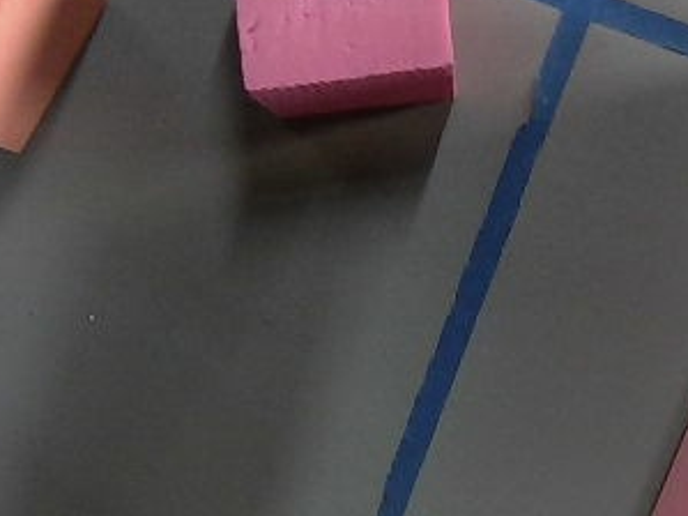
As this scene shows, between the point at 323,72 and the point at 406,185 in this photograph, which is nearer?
the point at 323,72

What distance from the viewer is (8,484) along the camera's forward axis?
0.380 meters

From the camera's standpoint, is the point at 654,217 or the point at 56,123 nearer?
the point at 654,217

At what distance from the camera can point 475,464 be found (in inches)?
14.19

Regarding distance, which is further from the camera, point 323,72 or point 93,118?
point 93,118

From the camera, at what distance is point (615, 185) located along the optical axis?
355 millimetres

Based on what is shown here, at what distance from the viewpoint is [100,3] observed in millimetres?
371

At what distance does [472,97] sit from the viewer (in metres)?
0.361

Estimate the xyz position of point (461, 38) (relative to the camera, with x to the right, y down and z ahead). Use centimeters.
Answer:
(4.0, -7.4, 36.2)

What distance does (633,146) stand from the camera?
0.355 m

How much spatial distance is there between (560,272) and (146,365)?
0.146 m

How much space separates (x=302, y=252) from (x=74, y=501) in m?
0.118

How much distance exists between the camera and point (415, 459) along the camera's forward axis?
1.191 ft

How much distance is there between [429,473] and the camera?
362 millimetres

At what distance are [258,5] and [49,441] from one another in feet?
0.557

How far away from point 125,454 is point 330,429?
0.236ft

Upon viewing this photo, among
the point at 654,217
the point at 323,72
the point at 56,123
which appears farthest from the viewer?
the point at 56,123

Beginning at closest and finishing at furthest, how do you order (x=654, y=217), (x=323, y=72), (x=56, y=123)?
1. (x=323, y=72)
2. (x=654, y=217)
3. (x=56, y=123)

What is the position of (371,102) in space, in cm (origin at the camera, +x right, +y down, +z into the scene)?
(0.9, -5.0, 35.0)

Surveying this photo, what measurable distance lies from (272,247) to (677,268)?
0.453ft

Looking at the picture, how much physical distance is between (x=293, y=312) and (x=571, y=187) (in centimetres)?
10.4

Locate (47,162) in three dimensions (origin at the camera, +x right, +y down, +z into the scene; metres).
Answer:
(-0.101, -0.032, 0.378)

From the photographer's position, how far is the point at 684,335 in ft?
1.156
